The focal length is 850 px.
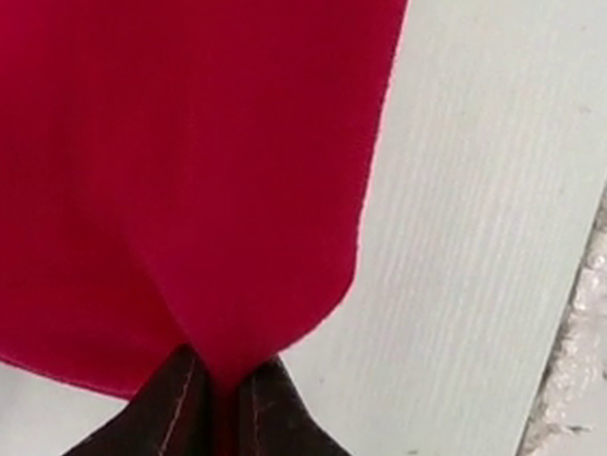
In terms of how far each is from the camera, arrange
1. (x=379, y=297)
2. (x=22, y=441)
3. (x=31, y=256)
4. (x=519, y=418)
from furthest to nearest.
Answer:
(x=519, y=418)
(x=379, y=297)
(x=22, y=441)
(x=31, y=256)

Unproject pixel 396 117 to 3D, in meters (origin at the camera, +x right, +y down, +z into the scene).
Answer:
(0.027, -0.033, 0.256)

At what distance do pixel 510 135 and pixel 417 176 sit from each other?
0.034 meters

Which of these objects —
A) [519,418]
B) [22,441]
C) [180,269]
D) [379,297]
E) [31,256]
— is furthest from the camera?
[519,418]

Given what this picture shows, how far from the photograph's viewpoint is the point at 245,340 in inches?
5.36

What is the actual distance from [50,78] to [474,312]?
0.160 meters

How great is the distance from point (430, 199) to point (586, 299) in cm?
7.3

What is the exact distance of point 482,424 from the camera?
0.951 ft

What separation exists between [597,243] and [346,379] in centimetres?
9.9

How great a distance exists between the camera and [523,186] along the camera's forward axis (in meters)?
0.276

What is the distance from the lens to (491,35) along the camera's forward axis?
0.261 m

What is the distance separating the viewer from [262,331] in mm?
136

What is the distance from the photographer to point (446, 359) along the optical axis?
0.916 feet

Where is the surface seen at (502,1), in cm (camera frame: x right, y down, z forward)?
(6.0, -6.8, 26.0)

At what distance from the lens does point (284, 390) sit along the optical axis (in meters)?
0.121

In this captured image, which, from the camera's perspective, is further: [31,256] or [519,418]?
[519,418]

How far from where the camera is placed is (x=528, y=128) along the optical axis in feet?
0.894

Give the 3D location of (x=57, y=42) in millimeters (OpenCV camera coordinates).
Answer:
(-53, -40, 180)

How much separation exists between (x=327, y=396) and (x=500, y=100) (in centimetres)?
10.7

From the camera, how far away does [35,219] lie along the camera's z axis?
0.178 metres

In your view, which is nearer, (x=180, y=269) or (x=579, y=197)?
(x=180, y=269)
